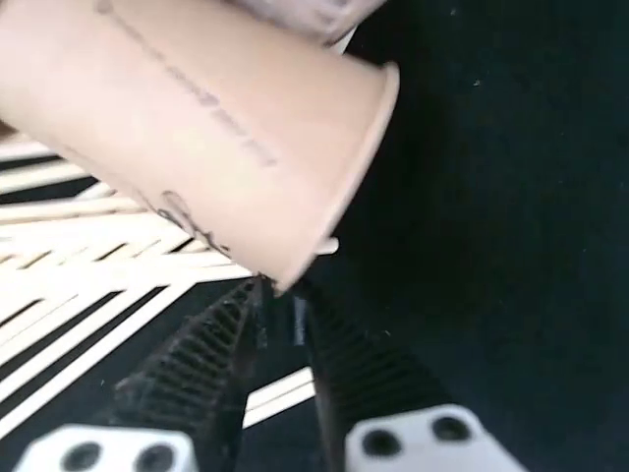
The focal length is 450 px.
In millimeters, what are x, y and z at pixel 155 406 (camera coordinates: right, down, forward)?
(-29, 33, 84)

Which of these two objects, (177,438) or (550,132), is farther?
(550,132)

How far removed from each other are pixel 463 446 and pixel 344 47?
0.138 meters

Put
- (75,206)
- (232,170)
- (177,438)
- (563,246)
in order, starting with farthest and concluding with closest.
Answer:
(563,246) > (75,206) > (232,170) > (177,438)

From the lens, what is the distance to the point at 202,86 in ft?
0.334

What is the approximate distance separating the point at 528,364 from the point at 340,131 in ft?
0.513

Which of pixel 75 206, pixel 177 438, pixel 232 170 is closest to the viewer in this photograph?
pixel 177 438

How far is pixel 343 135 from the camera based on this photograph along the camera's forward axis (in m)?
0.102

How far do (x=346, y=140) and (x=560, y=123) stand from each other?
0.420 ft

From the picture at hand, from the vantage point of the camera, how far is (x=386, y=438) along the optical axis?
0.077 m

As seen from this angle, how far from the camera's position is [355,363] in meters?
0.097

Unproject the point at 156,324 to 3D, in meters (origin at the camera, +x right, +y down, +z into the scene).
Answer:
(-0.060, 0.038, 0.178)

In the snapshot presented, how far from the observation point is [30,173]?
0.533ft

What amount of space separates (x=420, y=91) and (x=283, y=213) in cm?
9.8

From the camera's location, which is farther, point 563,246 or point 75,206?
point 563,246

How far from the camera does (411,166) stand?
7.03 inches

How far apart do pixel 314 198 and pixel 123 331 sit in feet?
0.373

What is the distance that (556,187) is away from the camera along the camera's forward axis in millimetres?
189

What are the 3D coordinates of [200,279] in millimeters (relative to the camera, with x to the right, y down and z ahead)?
(-43, 19, 175)

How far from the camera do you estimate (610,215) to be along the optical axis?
195mm

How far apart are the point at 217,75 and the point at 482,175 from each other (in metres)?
0.123

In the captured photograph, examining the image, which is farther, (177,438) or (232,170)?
(232,170)

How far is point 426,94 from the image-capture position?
0.174m
